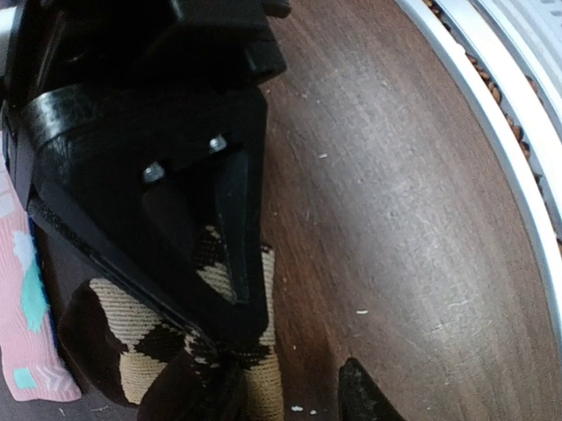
jaw alignment to the tan-and-brown cloth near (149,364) ... left: 6 centimeters, then down: 0 centimeters
